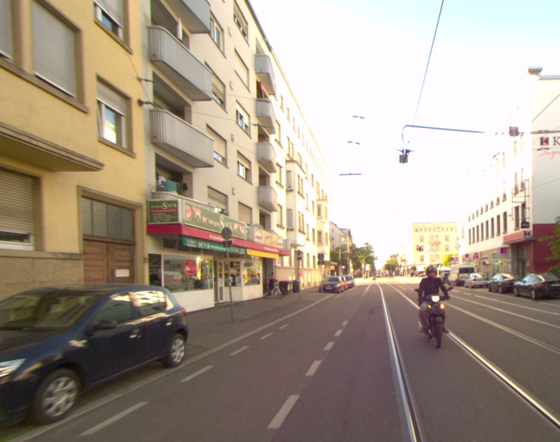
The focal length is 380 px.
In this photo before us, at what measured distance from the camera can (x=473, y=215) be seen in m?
46.7

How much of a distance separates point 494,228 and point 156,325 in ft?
133

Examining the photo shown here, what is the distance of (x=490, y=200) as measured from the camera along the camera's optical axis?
128 feet

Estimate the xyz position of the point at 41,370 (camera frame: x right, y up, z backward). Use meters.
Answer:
(-2.48, -1.66, -4.77)

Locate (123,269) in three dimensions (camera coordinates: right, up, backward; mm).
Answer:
(-4416, -1538, -12924)

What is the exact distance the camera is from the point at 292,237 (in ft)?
106

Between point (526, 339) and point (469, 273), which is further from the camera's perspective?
point (469, 273)

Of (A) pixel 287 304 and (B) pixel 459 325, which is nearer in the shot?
(B) pixel 459 325

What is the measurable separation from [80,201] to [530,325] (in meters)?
12.7

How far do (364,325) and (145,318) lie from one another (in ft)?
23.5

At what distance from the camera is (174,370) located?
23.8 feet

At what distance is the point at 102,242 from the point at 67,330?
6963mm

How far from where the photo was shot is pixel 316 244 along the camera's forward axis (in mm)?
45608

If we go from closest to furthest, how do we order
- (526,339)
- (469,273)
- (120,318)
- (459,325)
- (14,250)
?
(120,318), (526,339), (14,250), (459,325), (469,273)

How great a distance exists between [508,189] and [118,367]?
36733 millimetres

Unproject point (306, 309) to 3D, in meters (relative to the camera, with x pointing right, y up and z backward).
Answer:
(1.40, -4.37, -18.88)

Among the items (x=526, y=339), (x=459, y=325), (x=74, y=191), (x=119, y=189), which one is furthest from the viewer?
(x=119, y=189)

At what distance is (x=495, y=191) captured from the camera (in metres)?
37.3

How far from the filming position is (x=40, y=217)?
33.3 feet

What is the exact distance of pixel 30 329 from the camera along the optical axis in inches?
252

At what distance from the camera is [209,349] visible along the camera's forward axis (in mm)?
9663

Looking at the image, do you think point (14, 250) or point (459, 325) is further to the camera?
point (459, 325)

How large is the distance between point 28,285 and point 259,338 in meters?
5.11
